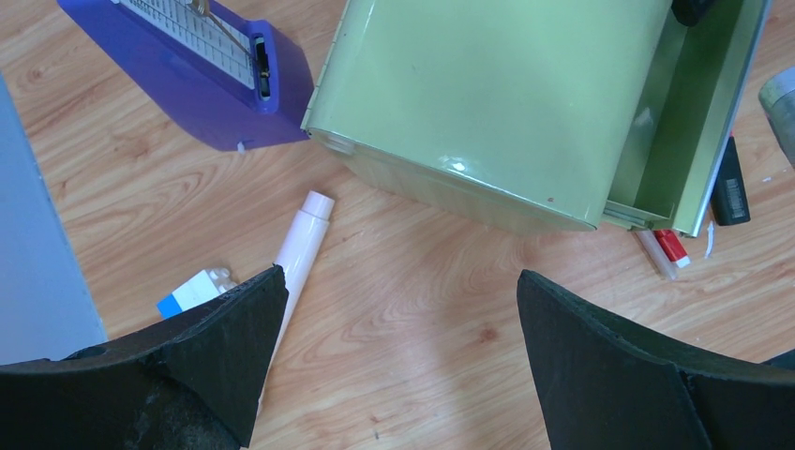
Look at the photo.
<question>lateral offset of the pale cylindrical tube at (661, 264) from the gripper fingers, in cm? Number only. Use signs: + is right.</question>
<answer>22.2</answer>
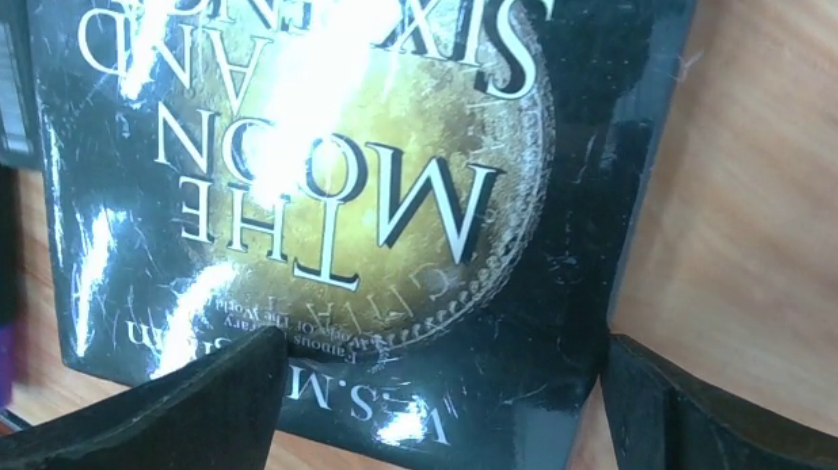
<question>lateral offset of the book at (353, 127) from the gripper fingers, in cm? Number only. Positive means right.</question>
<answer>-1.9</answer>
